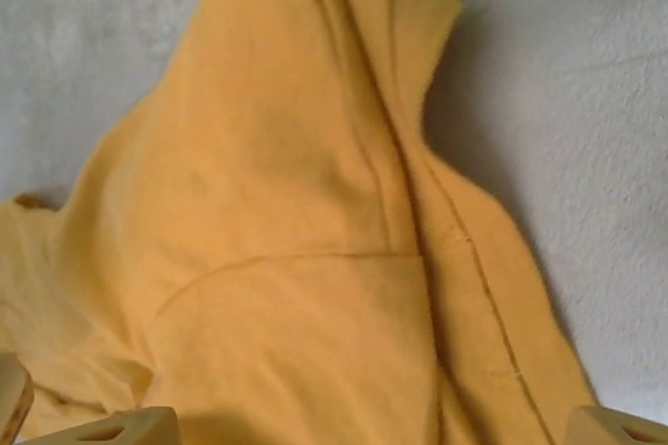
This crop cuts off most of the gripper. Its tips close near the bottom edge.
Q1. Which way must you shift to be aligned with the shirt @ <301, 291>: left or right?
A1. left

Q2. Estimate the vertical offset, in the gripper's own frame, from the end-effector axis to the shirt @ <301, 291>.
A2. down 2.1 centimeters

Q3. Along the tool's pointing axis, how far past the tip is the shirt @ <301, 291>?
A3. ~7.6 centimeters

